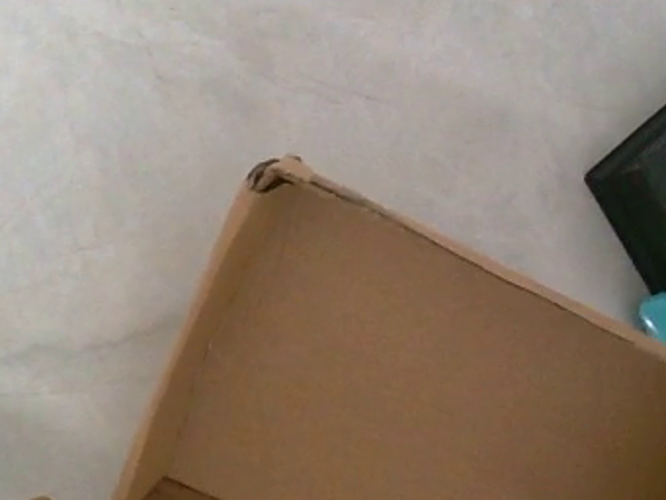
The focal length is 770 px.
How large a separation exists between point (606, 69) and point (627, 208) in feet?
0.26

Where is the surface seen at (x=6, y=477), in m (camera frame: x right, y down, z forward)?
(-0.120, 0.084, 0.283)

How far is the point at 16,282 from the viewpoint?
0.965 feet

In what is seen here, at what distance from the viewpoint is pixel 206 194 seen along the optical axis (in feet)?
1.06

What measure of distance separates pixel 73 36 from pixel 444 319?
180 mm

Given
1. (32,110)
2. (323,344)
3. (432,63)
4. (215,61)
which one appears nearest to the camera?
(323,344)

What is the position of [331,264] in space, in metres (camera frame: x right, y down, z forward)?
(0.000, 0.006, 0.272)

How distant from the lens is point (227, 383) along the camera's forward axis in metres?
0.29

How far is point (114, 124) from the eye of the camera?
1.031 feet

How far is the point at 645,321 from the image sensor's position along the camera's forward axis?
38.8 centimetres

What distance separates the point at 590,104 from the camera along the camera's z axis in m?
0.41

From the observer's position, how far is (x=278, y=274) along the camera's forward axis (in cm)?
27.6

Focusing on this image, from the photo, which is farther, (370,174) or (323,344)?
(370,174)

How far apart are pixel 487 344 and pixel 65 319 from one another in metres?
0.16

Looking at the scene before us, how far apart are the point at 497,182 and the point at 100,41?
0.615 ft

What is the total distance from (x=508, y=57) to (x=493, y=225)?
0.09 meters

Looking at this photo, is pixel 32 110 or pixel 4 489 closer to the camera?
pixel 4 489

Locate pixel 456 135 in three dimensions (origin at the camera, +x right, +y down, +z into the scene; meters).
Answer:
(0.059, -0.054, 0.372)

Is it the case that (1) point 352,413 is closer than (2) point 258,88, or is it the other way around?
(1) point 352,413

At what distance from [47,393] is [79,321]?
0.03 meters

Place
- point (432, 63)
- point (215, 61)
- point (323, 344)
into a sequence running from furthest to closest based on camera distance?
1. point (432, 63)
2. point (215, 61)
3. point (323, 344)

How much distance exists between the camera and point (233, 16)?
33.8 centimetres

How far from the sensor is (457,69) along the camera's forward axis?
37.7cm
